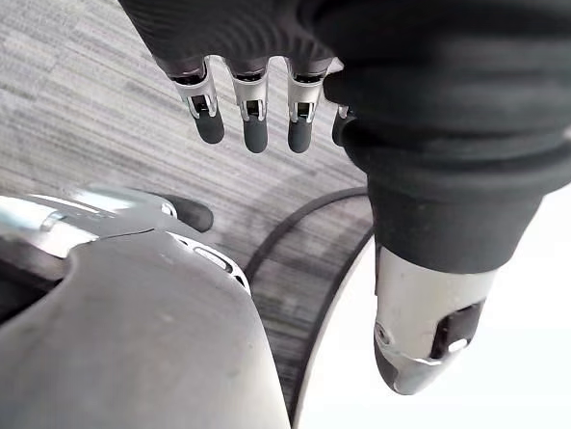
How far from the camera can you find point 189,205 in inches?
22.72

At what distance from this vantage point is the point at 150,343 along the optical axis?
114 millimetres

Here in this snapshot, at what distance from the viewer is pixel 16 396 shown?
7.2 cm

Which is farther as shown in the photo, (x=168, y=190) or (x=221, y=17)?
(x=168, y=190)

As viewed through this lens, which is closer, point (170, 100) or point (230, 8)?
point (230, 8)

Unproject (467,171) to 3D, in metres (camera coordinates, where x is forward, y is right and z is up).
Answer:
(0.055, 0.034, 0.008)

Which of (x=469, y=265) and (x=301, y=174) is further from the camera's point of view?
(x=301, y=174)

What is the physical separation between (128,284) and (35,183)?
0.535 meters

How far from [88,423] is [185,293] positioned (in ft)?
0.331

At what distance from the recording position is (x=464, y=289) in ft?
0.238

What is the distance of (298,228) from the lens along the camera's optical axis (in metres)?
0.637

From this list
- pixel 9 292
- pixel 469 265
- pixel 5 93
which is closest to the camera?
pixel 469 265

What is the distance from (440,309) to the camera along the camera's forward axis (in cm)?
7.7

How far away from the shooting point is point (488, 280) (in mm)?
72

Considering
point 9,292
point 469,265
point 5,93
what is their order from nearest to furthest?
point 469,265
point 9,292
point 5,93

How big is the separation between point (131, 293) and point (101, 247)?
0.172 feet

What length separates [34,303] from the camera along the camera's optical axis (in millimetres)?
109

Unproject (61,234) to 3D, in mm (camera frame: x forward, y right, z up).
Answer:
(164, -126, -11)

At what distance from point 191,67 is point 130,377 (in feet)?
0.378

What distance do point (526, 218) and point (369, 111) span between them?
4.1 centimetres

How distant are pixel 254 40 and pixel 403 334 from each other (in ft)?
0.316

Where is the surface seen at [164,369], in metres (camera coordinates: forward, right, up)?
(0.106, -0.045, -0.057)

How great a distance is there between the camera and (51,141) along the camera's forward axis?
531 mm
